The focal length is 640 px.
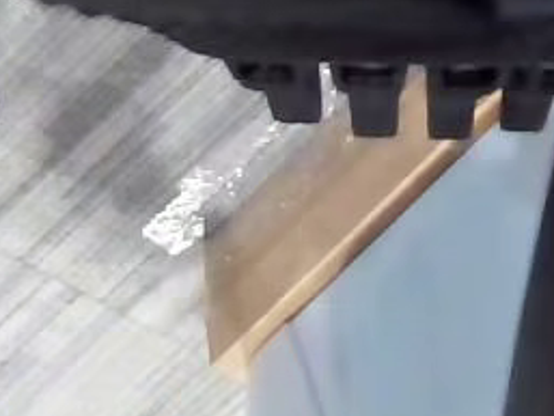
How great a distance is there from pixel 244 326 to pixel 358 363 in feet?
0.613

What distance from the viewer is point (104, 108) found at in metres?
0.738

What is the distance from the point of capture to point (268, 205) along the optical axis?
70.7 centimetres

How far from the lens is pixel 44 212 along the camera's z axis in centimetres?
80.3

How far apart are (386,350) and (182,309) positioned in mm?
504

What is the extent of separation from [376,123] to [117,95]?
2.015ft

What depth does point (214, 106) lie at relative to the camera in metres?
0.758

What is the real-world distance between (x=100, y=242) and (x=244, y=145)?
0.207 meters

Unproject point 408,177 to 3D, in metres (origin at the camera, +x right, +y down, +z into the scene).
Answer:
(0.114, -0.025, 0.551)

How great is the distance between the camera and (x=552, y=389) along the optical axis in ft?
0.192

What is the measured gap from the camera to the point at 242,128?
30.69 inches

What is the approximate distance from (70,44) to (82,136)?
0.106 m

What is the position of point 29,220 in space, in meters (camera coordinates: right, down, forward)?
(-0.270, 0.012, 0.805)

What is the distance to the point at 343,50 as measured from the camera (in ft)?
0.239

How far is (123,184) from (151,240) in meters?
0.089

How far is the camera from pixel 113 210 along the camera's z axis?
32.11 inches

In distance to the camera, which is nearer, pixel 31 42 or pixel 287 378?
pixel 287 378

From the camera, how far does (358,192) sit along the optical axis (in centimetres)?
59.9

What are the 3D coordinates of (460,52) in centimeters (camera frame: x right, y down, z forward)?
(1.9, -1.6, 6.4)

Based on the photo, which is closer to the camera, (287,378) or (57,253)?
(287,378)
